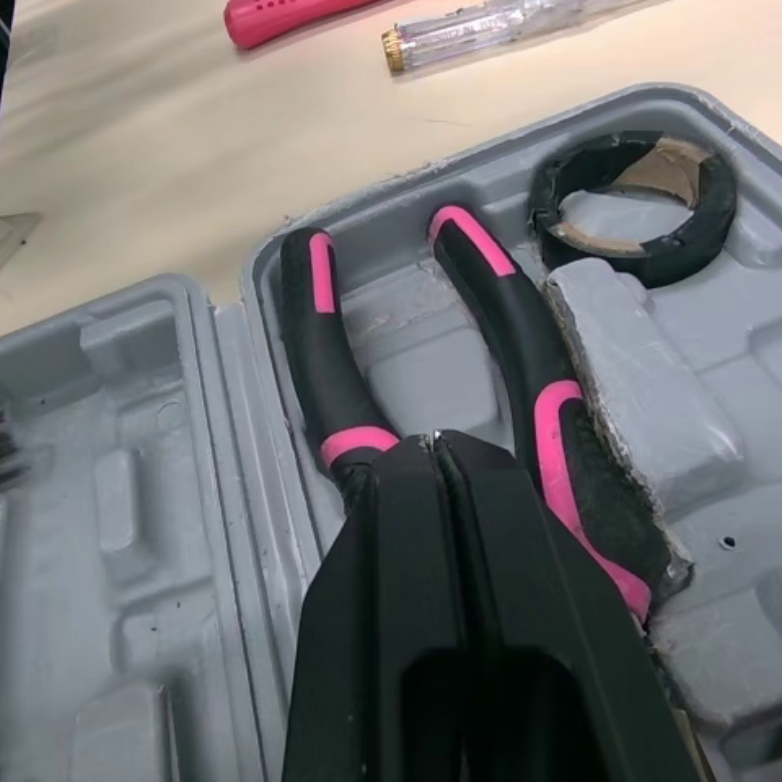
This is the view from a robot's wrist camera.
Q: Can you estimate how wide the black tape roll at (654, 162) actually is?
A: 1.8 inches wide.
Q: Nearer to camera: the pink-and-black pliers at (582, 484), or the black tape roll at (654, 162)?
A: Closer: the pink-and-black pliers
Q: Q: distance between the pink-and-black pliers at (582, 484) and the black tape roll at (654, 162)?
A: About 3.7 inches, straight-line.
